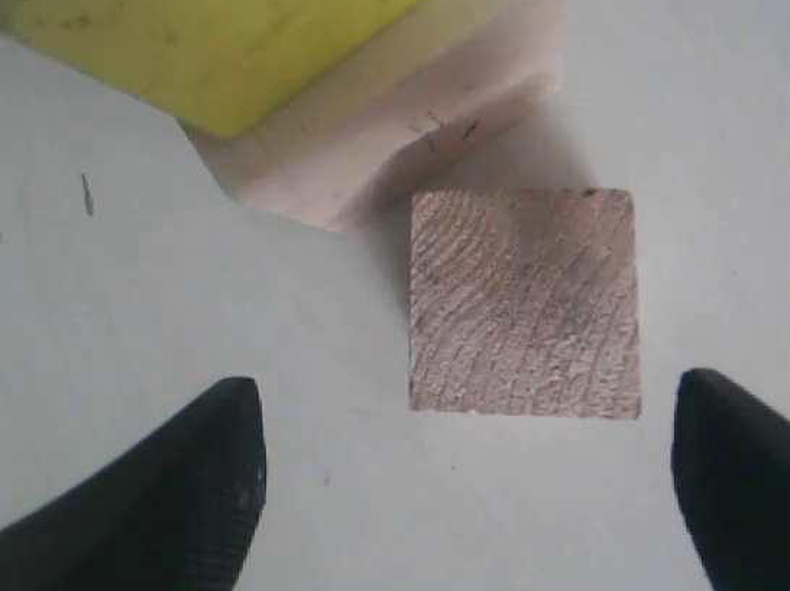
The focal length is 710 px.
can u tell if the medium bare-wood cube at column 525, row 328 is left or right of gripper Right.
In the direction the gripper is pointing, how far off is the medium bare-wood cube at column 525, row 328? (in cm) Roughly 3.5 cm.
